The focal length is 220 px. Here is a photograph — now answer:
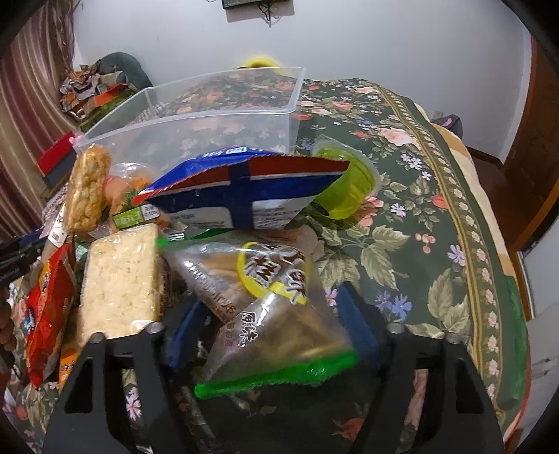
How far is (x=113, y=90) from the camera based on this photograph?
96.8cm

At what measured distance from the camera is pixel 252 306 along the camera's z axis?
82 mm

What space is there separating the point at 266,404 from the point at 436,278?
0.430ft

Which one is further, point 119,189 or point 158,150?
point 158,150

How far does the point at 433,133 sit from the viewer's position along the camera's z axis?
22.9 cm

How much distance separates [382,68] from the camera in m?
0.931

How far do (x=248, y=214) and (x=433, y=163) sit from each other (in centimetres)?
22.1

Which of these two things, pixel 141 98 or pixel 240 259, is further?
pixel 141 98

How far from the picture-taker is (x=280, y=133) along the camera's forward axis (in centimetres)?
13.5

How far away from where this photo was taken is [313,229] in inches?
5.73

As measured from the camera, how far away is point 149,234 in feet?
0.367

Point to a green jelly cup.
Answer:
[346, 181]

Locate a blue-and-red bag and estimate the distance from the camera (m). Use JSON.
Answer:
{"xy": [244, 188], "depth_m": 0.085}

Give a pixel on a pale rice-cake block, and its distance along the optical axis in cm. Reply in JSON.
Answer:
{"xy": [118, 279], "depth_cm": 9.5}

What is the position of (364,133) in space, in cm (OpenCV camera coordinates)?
(11.2, -12.1, 22.9)

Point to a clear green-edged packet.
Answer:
[272, 321]

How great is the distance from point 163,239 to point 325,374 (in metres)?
0.109

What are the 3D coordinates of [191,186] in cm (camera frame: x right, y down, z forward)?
(-3.2, -1.8, 8.1)

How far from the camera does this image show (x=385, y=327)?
0.070 metres

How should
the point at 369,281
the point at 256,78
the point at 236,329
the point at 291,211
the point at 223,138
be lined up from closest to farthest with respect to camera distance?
the point at 236,329 → the point at 291,211 → the point at 369,281 → the point at 223,138 → the point at 256,78
